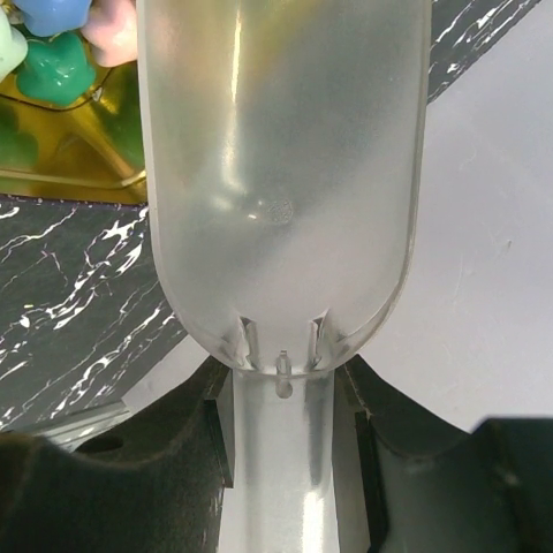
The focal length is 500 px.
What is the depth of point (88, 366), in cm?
41.0
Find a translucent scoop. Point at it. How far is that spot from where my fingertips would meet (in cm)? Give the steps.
Where the fingertips would meet: at (284, 345), depth ≈ 14.9 cm
Translucent scoop: at (285, 80), depth ≈ 10.2 cm
Ahead = object depth - fingertip depth = 10.2 - 14.9 = -4.7 cm
Right of the fingertips ≈ 0.1 cm
Down from the fingertips ≈ -6.0 cm
Straight-line distance = √(ahead² + right² + down²) = √((-4.7)² + 0.1² + (-6.0)²) = 7.6 cm
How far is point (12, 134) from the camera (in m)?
0.15
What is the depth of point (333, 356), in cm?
11.5
